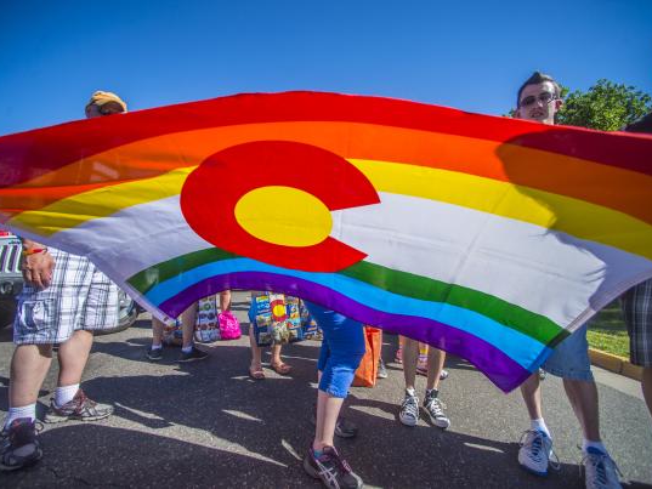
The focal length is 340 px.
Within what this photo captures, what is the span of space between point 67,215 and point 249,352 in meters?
2.69

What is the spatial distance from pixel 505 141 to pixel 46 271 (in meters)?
2.62

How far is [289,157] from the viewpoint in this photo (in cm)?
142

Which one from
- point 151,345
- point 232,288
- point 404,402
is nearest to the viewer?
point 232,288

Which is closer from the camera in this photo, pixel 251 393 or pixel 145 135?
pixel 145 135

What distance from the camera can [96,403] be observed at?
2.45 meters

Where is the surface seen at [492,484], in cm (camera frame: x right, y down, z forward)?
(91, 133, 191)

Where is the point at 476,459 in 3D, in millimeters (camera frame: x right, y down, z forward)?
(921, 1322, 2117)

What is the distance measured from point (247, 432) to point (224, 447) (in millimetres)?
192

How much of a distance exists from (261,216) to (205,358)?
2.54 metres

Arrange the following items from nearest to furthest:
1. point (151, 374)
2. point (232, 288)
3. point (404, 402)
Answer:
point (232, 288)
point (404, 402)
point (151, 374)

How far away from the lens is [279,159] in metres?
1.43

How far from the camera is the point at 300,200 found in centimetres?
151

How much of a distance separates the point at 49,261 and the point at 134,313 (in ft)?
9.94

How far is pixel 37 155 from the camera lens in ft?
4.62

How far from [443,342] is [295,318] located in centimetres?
195

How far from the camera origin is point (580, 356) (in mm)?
1995

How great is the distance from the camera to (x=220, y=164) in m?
1.44

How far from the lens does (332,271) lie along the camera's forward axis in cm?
159

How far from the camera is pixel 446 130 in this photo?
1311 mm

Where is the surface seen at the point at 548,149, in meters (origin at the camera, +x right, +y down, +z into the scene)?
(0.83, -0.36, 1.31)

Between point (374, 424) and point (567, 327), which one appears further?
point (374, 424)
